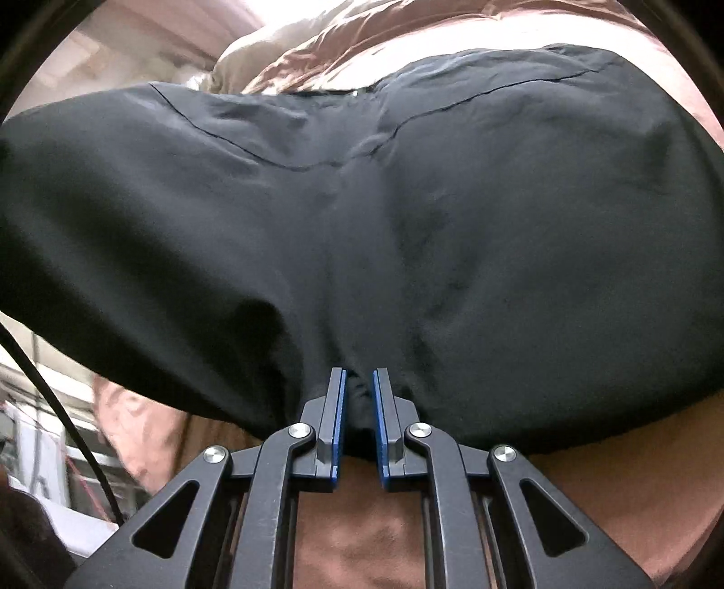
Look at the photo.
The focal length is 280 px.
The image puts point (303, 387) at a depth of 5 inches.
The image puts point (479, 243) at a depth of 4 inches.
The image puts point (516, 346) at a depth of 4 inches.
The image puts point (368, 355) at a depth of 5 inches.
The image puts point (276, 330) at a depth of 5 inches.
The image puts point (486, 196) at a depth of 4 inches.
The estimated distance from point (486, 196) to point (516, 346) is 3 inches.
